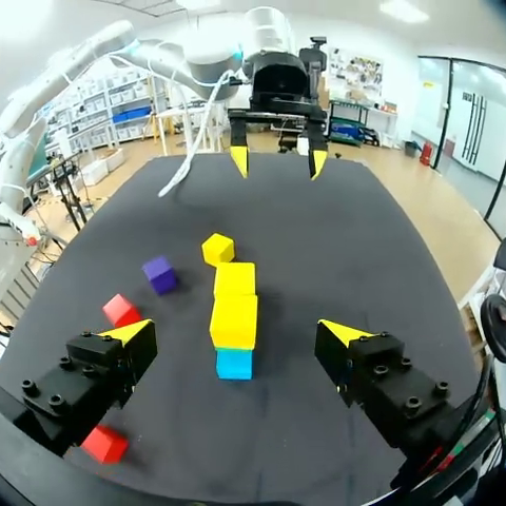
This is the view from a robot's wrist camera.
Going from the red cube at x=121, y=311 to the outer yellow cube at x=235, y=278 in camera left/right, up/down and forward/back terms: 0.125 meters to the right, 0.046 meters up and 0.041 meters back.
Camera depth of the centred yellow cube at x=235, y=313 relative to the blue cube at x=158, y=271: closer.
Relative to the blue cube at x=158, y=271, the centred yellow cube at x=235, y=313 is on the right in the image.
